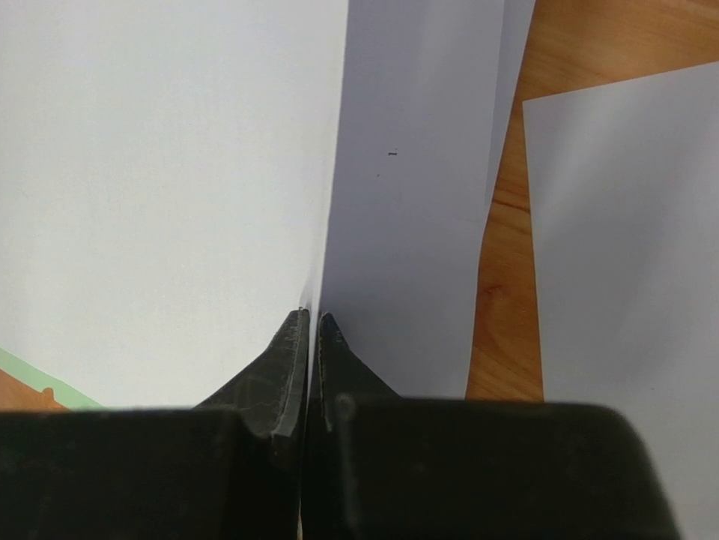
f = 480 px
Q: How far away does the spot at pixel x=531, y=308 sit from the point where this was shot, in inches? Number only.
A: 4.9
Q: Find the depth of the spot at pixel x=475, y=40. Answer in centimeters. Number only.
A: 11.4
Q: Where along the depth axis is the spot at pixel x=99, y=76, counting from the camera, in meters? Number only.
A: 0.171
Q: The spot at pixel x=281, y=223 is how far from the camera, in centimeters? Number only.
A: 14.9
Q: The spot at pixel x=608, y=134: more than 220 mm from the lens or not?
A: No.
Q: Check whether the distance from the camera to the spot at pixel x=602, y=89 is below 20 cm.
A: Yes.
